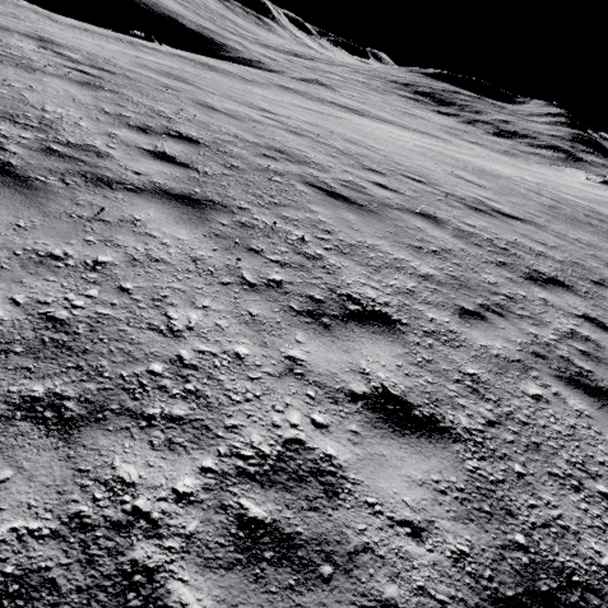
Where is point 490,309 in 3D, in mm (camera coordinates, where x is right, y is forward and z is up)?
(2032, 4434, -55)

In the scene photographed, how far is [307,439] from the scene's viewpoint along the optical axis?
2.18 meters

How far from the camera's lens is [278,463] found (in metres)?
2.00

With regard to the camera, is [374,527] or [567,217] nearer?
[374,527]

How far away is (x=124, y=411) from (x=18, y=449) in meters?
0.43

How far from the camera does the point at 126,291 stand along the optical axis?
270 centimetres

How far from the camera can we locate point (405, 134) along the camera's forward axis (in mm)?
42320

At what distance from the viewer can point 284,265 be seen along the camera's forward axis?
372 centimetres

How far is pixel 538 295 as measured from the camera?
5.34 metres

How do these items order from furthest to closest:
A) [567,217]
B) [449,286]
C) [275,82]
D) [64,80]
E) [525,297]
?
[275,82]
[567,217]
[64,80]
[525,297]
[449,286]

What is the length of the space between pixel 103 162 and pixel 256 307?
259 cm

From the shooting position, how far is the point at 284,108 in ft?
43.2

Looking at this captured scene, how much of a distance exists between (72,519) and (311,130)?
409 inches

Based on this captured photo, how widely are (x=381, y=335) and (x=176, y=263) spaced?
172 cm

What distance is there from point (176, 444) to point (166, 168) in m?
3.68

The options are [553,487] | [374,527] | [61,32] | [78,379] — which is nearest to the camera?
[374,527]

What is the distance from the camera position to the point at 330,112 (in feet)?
133

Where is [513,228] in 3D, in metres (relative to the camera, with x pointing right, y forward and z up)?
(4.19, 8.16, 1.51)

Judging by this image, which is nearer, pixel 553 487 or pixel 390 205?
pixel 553 487

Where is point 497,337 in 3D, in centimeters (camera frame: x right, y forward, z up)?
(188, 393, -32)

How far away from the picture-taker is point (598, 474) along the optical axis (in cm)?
272

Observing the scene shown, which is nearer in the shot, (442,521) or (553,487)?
(442,521)

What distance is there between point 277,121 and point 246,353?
8.70m
